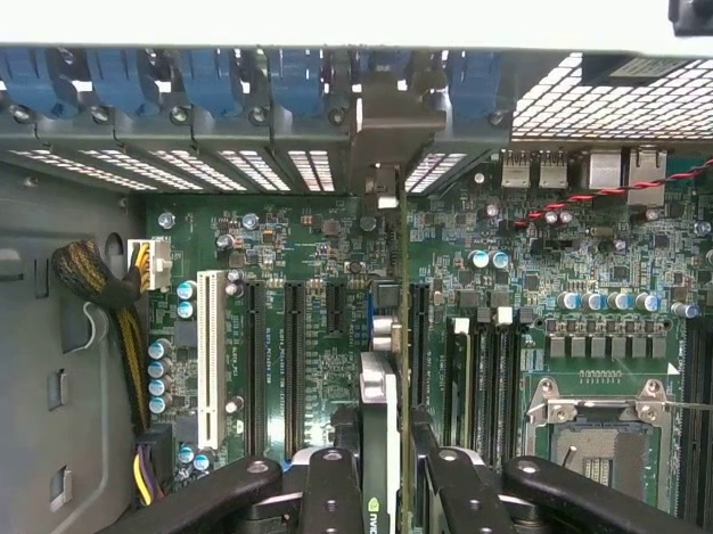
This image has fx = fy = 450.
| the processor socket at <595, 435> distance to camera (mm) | 228 |
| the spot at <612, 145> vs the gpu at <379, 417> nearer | gpu at <379, 417> |
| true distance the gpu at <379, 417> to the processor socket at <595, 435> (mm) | 158 |
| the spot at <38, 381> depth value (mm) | 158 |
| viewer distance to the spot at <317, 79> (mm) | 103 |
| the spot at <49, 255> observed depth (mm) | 163 |
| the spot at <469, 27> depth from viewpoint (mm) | 74 |
